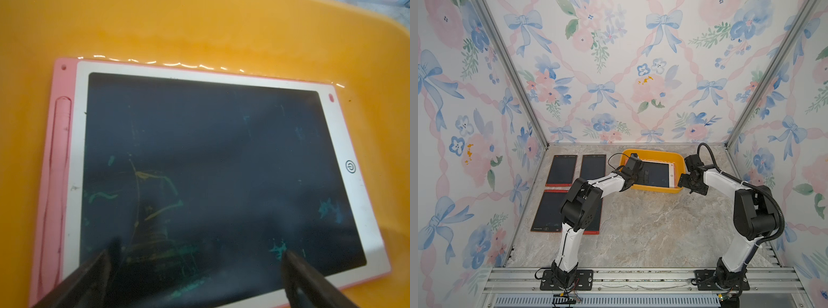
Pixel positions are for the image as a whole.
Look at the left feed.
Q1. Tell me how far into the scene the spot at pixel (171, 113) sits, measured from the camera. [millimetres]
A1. 141 mm.

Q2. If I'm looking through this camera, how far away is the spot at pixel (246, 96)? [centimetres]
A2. 17.1 cm.

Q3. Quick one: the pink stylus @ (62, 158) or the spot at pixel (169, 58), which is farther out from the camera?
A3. The spot at pixel (169, 58).

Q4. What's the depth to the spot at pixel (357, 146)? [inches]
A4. 7.9 in.

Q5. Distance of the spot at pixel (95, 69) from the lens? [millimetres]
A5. 132 mm.

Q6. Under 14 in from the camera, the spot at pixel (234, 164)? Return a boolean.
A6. True

